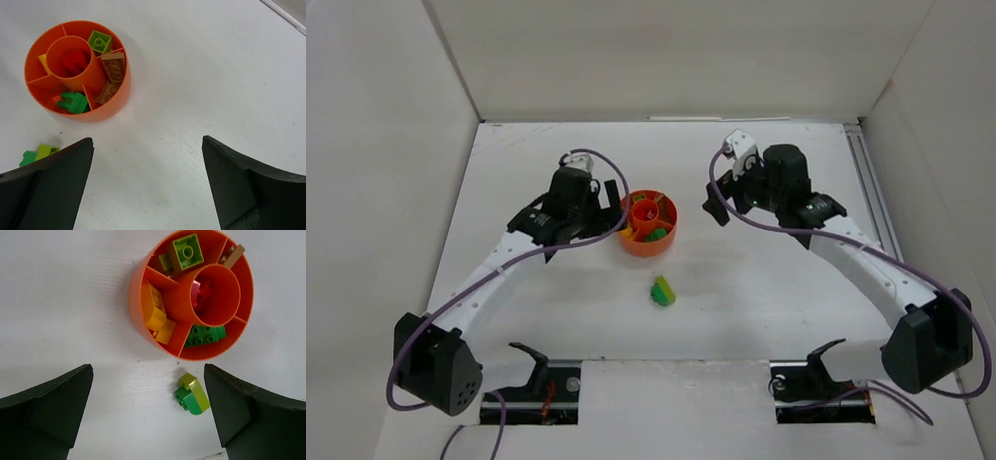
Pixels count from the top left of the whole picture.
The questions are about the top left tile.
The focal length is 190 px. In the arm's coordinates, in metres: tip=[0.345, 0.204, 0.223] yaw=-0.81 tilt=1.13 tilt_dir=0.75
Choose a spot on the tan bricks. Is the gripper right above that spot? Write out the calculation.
Tan bricks: pixel (112, 72)
Going straight down, the gripper lands at: (148, 155)
Gap right in the picture ≈ -0.057 m
Gap up in the picture ≈ 0.125 m
Picture right, in the arm's axes = (cos(yaw), sin(yaw)) = (cos(-0.81), sin(-0.81)) = (0.689, -0.724)
Picture up, in the arm's axes = (-sin(yaw), cos(yaw)) = (0.724, 0.689)
Move = gap right * picture right + gap up * picture up = -0.057 * (0.689, -0.724) + 0.125 * (0.724, 0.689) = (0.051, 0.127) m
Goal = tip + move = (0.345, 0.204) + (0.051, 0.127) = (0.396, 0.331) m
Length of the move = sqrt(0.051^2 + 0.127^2) = 0.137 m
Lined up (within 0.02 m)? 0.137 >= 0.02, so no
